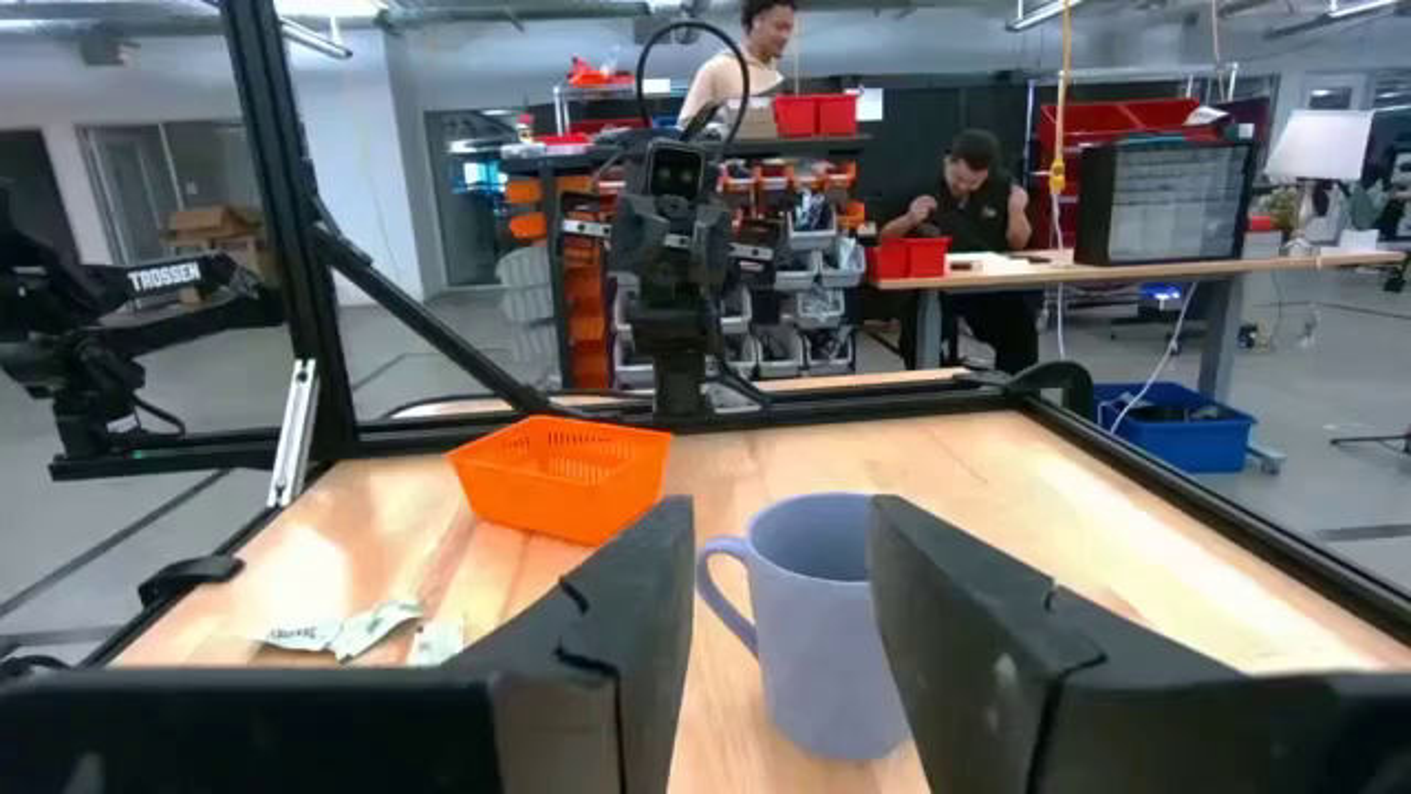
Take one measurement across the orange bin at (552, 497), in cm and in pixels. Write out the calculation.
True size ≈ 15.7 cm
Edges: (454, 464), (657, 493)
Size in the image = √((657 − 454)² + (493 − 464)²) = 205 px
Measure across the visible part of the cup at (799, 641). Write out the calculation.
True size ≈ 11.3 cm
Edges: (777, 504), (818, 752)
Size in the image = √((818 − 777)² + (752 − 504)²) = 251 px
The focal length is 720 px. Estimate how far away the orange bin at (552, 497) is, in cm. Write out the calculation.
Distance = focal length × true size ÷ size in the image = 720 × 15.7 ÷ 205 = 55.1 cm
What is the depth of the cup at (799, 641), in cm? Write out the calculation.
Distance = focal length × true size ÷ size in the image = 720 × 11.3 ÷ 251 = 32.4 cm
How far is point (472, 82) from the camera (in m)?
4.884
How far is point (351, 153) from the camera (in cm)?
487.2
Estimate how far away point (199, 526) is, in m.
2.552
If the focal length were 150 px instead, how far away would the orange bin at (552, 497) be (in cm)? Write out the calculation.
Distance = focal length × true size ÷ size in the image = 150 × 15.7 ÷ 205 = 11.5 cm
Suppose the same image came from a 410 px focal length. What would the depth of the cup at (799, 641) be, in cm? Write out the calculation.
Distance = focal length × true size ÷ size in the image = 410 × 11.3 ÷ 251 = 18.5 cm
